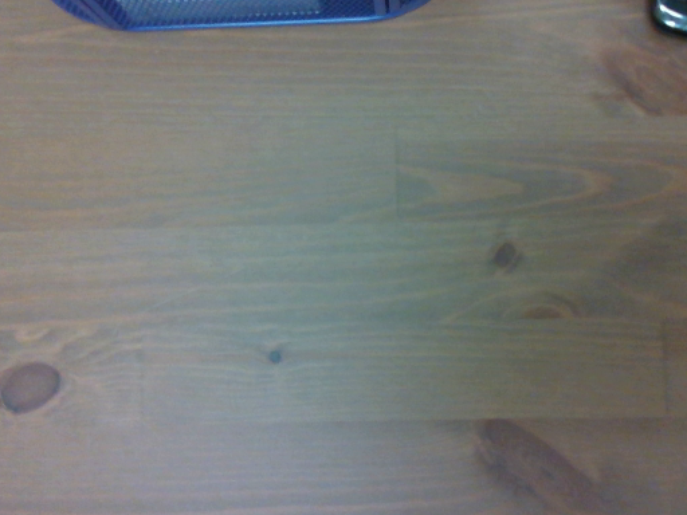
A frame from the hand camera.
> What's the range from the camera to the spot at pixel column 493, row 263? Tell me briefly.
I'd estimate 361 mm.
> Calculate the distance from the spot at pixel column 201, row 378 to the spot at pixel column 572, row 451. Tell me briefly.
About 167 mm, straight-line.
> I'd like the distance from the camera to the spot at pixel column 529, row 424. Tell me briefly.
Roughly 356 mm from the viewpoint.
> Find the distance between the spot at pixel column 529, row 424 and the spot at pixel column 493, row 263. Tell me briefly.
Estimated: 73 mm.
